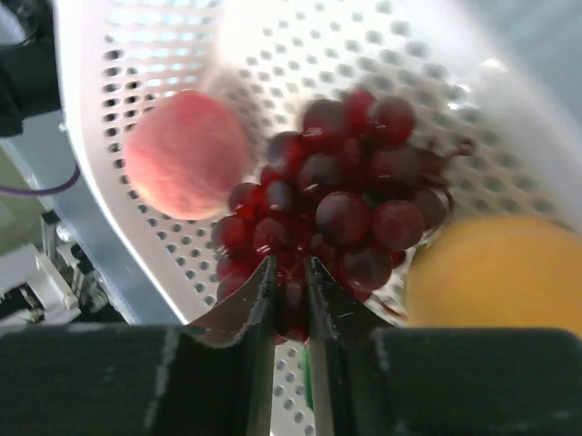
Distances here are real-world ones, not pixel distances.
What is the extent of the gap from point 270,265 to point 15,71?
34.9 cm

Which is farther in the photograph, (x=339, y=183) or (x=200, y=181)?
(x=200, y=181)

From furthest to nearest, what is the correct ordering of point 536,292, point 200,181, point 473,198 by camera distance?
point 200,181 → point 473,198 → point 536,292

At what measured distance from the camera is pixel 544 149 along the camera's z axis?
0.129 meters

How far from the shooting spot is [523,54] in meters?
0.128

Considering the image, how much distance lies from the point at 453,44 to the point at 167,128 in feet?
0.475

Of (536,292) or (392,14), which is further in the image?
(392,14)

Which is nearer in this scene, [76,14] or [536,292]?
[536,292]

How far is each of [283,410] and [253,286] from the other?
7.47 inches

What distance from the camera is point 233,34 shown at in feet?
0.655

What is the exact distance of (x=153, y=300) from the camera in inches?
22.38

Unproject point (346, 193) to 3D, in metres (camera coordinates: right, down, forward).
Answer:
(0.020, -0.008, 0.135)

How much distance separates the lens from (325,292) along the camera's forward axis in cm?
9.8

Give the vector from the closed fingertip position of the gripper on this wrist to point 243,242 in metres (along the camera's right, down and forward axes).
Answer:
(-0.020, -0.006, 0.004)

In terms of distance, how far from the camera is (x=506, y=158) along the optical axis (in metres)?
0.138

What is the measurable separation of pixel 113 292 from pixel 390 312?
26.85 inches

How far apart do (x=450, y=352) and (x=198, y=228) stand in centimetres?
25.2

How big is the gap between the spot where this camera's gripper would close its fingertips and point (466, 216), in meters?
0.083

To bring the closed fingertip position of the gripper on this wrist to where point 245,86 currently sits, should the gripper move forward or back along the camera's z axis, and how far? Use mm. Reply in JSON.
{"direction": "forward", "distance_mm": 64}

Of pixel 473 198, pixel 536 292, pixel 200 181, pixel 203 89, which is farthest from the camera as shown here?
pixel 203 89

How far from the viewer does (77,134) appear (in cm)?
21.6

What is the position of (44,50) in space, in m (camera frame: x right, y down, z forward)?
(-0.241, -0.160, 0.343)

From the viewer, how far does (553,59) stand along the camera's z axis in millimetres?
123

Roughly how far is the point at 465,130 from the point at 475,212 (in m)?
0.038

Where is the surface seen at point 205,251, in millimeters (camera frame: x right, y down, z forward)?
(-65, 27, 267)

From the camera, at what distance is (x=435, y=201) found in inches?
5.51

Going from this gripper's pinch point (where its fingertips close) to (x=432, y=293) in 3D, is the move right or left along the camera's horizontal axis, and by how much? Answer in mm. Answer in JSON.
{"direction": "right", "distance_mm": 50}
